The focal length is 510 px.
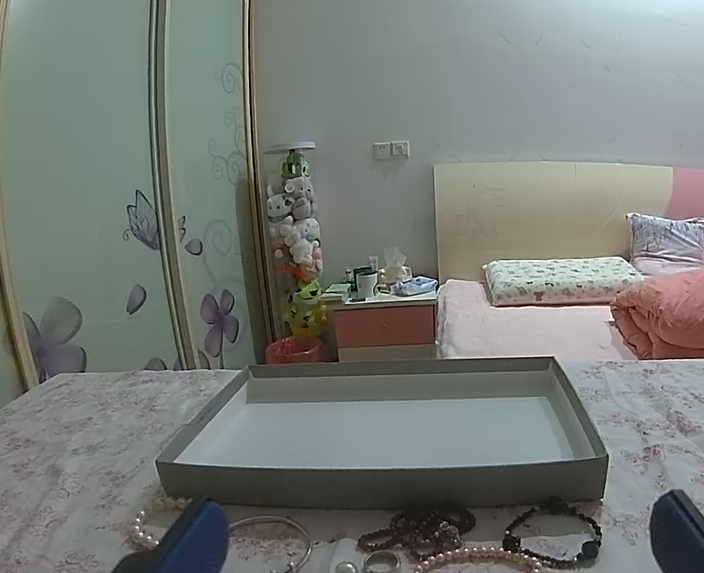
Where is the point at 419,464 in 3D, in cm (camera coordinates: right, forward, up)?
(5.1, 37.4, -13.7)

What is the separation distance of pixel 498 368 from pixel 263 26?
2495 mm

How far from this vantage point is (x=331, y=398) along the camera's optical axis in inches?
20.32

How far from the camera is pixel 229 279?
2.216 metres

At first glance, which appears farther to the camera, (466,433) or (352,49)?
(352,49)

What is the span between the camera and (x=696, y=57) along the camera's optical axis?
2.012 meters

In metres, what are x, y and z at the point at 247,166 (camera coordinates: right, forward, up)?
(-0.528, 2.458, 0.602)

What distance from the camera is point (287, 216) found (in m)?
2.351

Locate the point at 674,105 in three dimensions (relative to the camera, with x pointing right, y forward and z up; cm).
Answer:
(156.3, 208.6, 98.7)

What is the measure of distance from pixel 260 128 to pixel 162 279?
3.646 feet

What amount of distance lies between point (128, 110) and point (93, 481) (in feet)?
4.739

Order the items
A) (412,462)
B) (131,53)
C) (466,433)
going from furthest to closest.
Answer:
1. (131,53)
2. (466,433)
3. (412,462)

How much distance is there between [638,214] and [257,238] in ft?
6.167

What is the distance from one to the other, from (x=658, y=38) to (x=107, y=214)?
2.567 meters

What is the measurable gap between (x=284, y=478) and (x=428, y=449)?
5.08 inches

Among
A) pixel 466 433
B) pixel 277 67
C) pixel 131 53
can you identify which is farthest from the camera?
pixel 277 67

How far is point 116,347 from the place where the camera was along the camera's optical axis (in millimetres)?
1425

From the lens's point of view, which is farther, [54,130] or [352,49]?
[352,49]

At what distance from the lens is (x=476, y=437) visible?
1.328 feet

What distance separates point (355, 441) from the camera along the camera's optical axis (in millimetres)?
422

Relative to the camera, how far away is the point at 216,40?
2067 millimetres

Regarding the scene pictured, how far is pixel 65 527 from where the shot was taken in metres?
0.321

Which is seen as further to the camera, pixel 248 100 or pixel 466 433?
pixel 248 100
